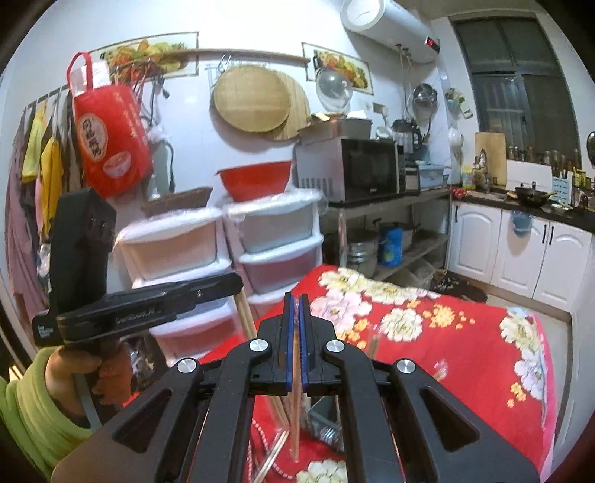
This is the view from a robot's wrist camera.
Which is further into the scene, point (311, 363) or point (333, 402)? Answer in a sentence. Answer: My answer is point (333, 402).
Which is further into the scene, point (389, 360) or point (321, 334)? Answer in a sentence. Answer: My answer is point (389, 360).
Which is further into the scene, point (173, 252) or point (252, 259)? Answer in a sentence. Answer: My answer is point (252, 259).
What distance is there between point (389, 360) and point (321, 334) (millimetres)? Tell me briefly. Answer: About 408 mm.
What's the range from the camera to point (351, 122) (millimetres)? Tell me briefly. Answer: Close to 804 mm.
